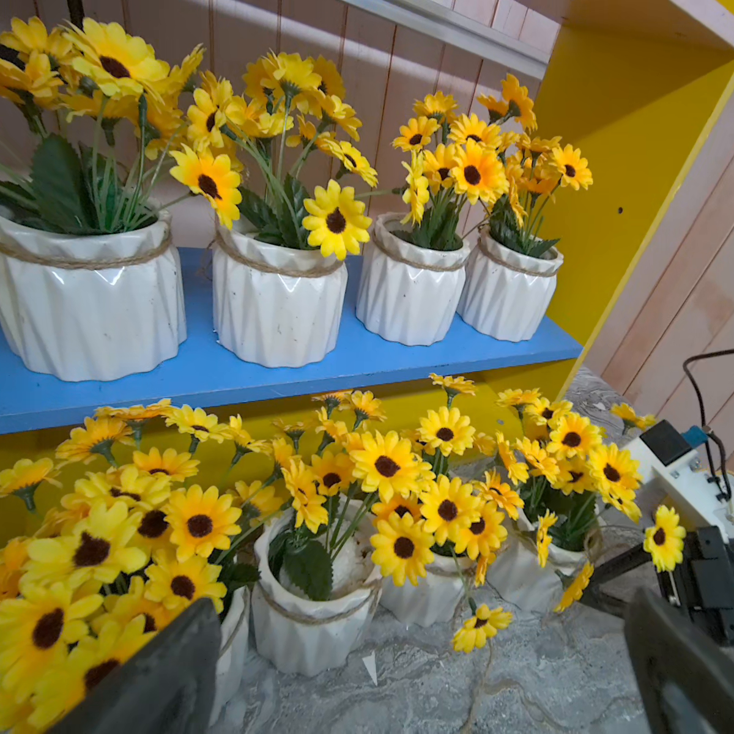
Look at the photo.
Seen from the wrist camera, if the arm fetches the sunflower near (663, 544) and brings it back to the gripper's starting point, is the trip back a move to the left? yes
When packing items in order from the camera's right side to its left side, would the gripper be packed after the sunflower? yes
